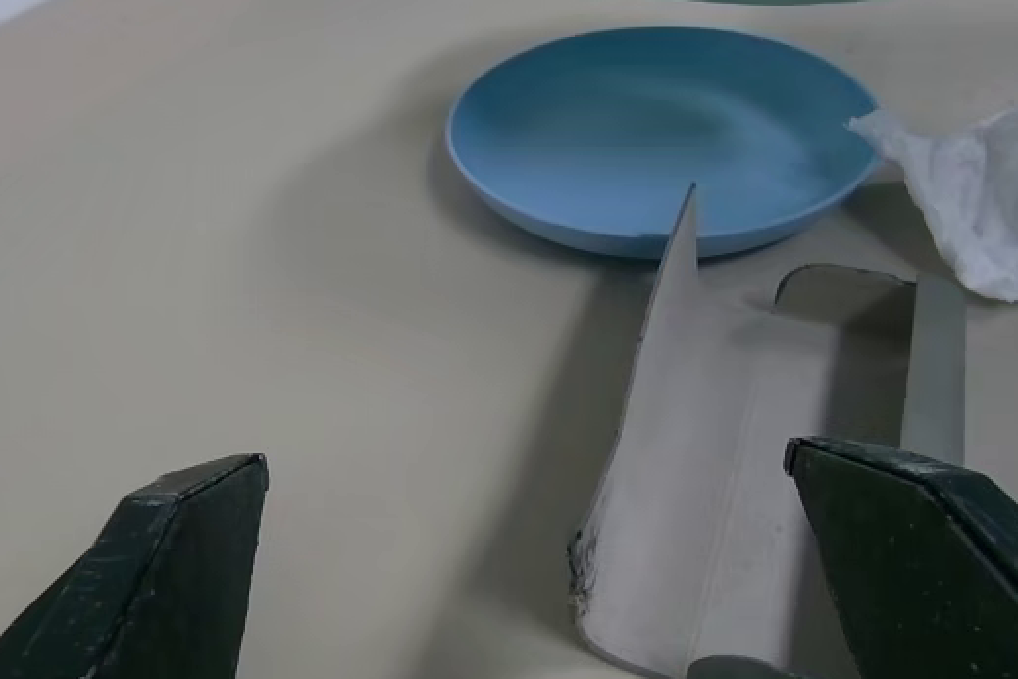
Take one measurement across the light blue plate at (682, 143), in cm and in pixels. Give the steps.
Actual size: about 17.0 cm
Edge pixels: (448, 143), (865, 143)
Size in the image = 865 - 448 = 417 px
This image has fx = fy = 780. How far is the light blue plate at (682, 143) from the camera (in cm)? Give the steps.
Distance = focal length * actual size / size in the image = 780 * 17.0 / 417 = 31.8 cm
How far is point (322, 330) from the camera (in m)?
0.29
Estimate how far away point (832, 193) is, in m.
0.30
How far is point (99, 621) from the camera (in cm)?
6.3
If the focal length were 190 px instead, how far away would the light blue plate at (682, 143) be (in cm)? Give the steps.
Distance = focal length * actual size / size in the image = 190 * 17.0 / 417 = 7.7 cm
